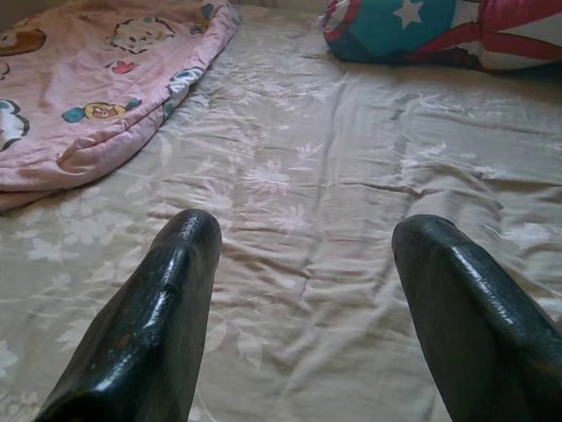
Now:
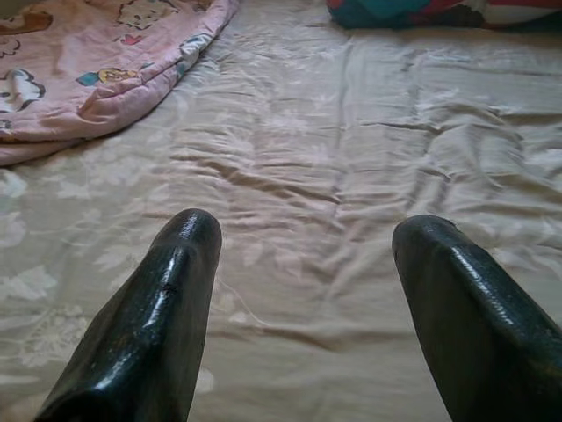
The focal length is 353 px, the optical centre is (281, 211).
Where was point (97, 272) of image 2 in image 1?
[59, 352]
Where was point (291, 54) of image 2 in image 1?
[283, 92]
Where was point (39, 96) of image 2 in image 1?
[23, 133]
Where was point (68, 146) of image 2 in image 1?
[46, 195]
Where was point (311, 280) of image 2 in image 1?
[269, 371]
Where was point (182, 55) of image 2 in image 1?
[169, 95]
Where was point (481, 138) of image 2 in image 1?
[460, 207]
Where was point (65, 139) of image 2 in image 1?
[43, 189]
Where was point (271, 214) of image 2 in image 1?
[239, 291]
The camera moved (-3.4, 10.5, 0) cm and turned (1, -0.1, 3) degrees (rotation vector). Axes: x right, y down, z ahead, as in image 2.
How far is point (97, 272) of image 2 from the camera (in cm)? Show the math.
In image 1: (59, 352)
Lens distortion: small
Corrected for the turn = (59, 352) rotated by (-1, 0.1, -3) degrees = (66, 371)
Parallax in y = 371 - 272 = 99 px
Pixels from centre = 371 - 211 = 160 px
Depth = (focal length · move down - pixels from centre · move ahead) / parallax = (353 · 10.5 - 160 · 0) / 99 = (3706.5 - 0) / 99 = 3706.5 / 99 = 37.4 cm
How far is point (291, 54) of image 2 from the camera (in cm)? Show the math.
In image 1: (283, 92)
Lens distortion: small
Corrected for the turn = (283, 92) rotated by (-1, 0.1, -3) degrees = (278, 99)
Parallax in y = 99 - 54 = 45 px
Pixels from centre = 99 - 211 = -112 px
Depth = (focal length · move down - pixels from centre · move ahead) / parallax = (353 · 10.5 - (-112) · 0) / 45 = (3706.5 - 0) / 45 = 3706.5 / 45 = 82.4 cm
